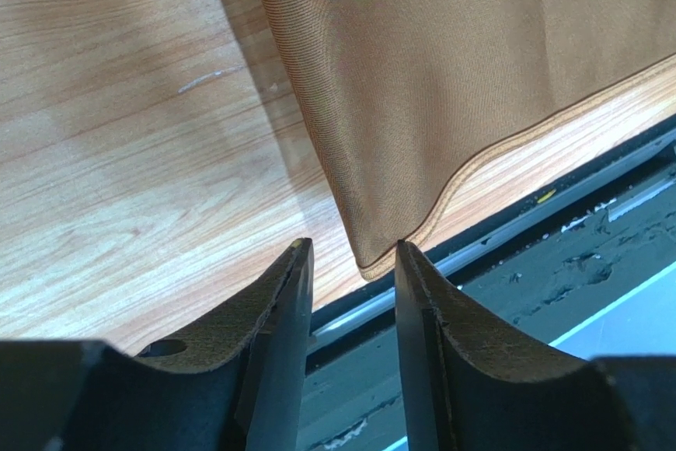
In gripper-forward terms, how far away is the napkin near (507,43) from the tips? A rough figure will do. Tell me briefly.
7 centimeters.
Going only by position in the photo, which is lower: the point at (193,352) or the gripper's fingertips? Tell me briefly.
The point at (193,352) is lower in the photo.
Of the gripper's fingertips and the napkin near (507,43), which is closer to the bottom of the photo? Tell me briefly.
The gripper's fingertips are nearer the bottom of the photo than the napkin near (507,43).
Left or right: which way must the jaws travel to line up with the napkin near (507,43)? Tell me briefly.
Right for the napkin near (507,43).
